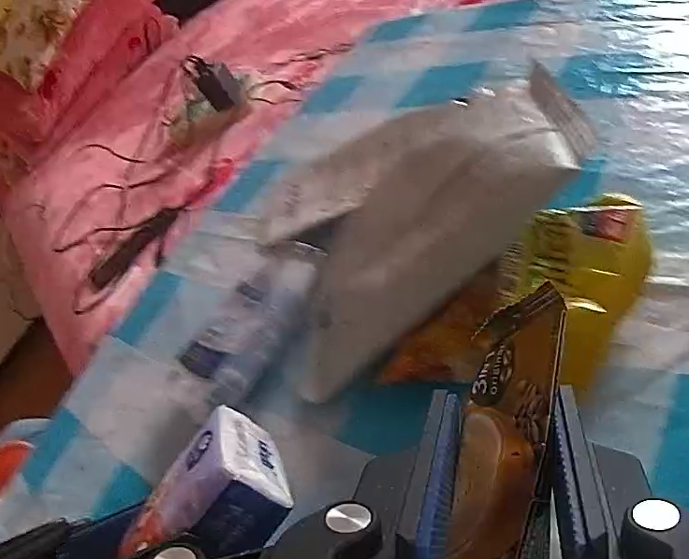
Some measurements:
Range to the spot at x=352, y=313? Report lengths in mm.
221
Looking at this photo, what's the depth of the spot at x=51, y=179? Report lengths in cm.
121.3
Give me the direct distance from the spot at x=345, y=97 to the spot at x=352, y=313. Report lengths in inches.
10.5
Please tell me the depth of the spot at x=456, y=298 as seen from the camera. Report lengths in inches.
7.6
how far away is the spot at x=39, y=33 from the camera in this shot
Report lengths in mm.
1405
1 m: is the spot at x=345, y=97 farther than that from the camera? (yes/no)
No.
